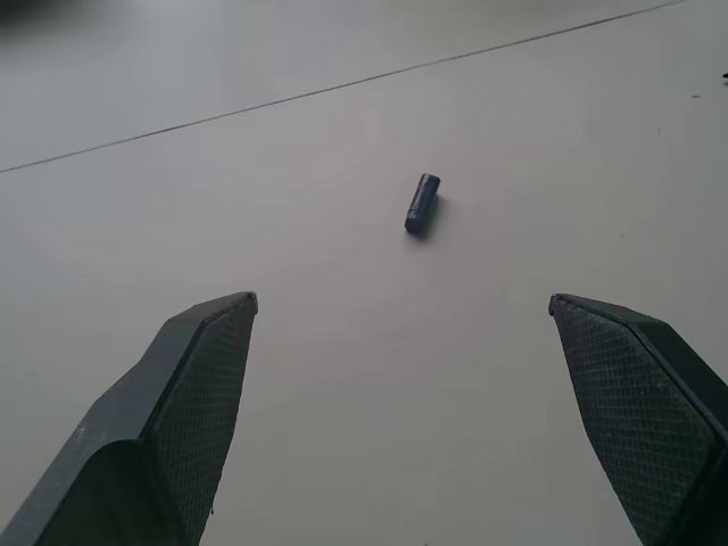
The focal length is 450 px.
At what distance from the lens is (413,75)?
0.296m

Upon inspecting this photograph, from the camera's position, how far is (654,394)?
67 mm

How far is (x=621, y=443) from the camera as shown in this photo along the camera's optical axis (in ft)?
0.245

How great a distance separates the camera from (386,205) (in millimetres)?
225

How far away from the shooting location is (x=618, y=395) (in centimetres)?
7.6

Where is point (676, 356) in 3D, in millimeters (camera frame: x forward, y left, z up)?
(67, -47, -12)

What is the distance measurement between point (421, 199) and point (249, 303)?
13.9 centimetres

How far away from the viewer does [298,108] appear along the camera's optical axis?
265 mm

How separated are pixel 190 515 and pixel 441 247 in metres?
0.167

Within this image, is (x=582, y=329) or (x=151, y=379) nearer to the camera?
(x=151, y=379)

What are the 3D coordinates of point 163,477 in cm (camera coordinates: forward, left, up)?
(5.9, 2.7, -2.7)

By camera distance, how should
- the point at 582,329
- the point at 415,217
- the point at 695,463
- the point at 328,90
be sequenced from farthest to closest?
the point at 328,90 → the point at 415,217 → the point at 582,329 → the point at 695,463

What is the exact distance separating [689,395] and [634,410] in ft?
0.040

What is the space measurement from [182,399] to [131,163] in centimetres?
20.9

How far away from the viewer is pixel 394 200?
22.7 centimetres

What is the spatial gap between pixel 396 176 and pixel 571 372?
0.535 feet

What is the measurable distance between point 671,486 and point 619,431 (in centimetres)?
1.3

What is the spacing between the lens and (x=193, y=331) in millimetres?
72

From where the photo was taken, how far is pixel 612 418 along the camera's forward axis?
77mm

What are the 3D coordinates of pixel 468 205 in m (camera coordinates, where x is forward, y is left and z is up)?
(0.229, -0.053, 0.036)

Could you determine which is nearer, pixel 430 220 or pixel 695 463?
pixel 695 463

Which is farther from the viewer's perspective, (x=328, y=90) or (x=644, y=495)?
(x=328, y=90)

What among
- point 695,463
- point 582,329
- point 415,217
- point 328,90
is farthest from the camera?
point 328,90
